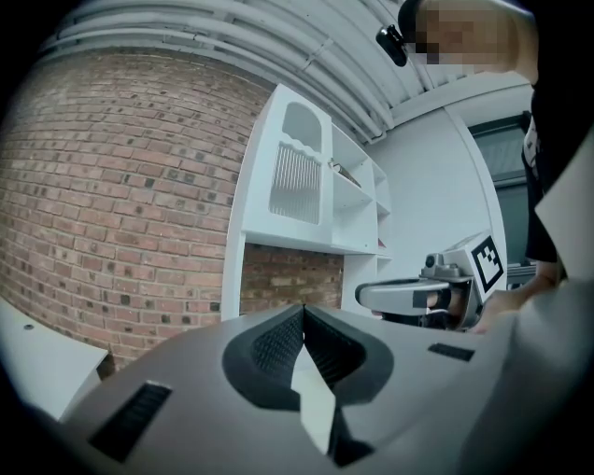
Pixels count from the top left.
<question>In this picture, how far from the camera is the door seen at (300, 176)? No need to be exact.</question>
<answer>about 44 centimeters</answer>
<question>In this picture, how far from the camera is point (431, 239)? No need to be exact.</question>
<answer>about 88 centimeters</answer>
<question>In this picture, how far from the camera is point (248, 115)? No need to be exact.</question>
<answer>about 67 centimeters</answer>
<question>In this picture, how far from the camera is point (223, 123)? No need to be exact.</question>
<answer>about 58 centimeters</answer>
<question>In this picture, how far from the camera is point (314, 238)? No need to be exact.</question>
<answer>about 43 centimeters</answer>
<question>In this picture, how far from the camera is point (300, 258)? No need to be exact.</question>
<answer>about 79 centimeters</answer>
